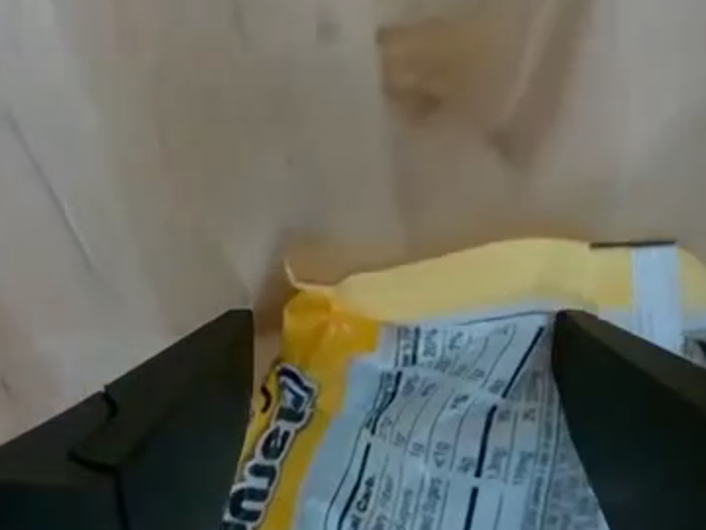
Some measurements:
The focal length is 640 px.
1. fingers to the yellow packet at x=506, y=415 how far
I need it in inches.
0.8
